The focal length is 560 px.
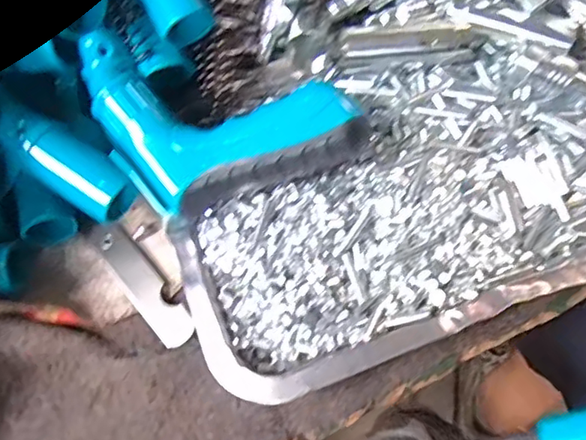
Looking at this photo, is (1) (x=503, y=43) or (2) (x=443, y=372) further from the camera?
(1) (x=503, y=43)

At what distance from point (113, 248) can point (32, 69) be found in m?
0.109

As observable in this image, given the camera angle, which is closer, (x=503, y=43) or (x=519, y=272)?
(x=519, y=272)

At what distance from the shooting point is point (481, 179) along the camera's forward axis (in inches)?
11.44

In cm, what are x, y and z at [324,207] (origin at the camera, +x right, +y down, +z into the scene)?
(1.7, -0.7, 29.5)

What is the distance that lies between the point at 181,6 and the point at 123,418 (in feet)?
0.698

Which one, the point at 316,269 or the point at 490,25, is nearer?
the point at 316,269

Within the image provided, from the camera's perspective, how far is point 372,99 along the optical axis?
0.315 meters

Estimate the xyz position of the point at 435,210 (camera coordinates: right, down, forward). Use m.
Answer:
(0.074, -0.005, 0.289)

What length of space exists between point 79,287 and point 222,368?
4.21 inches

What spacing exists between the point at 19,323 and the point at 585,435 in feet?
1.009

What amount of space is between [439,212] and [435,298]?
0.146 ft

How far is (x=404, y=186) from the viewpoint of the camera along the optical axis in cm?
29.0

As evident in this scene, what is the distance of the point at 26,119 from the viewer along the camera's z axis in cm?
29.9

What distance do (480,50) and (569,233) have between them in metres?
0.120

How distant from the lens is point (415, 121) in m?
0.304

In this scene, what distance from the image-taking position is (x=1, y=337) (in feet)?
0.974

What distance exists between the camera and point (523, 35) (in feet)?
1.033

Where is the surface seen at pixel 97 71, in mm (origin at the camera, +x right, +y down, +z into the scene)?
(-109, -82, 311)

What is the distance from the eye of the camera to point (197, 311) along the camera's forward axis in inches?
11.14

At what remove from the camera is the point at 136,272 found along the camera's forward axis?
31.8 cm
